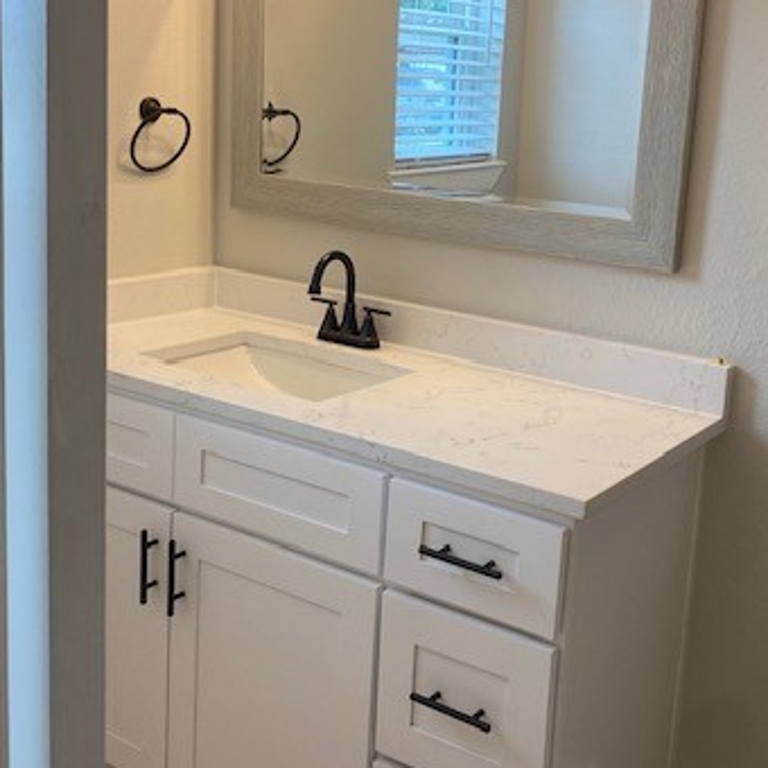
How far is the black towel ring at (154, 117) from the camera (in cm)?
226.0
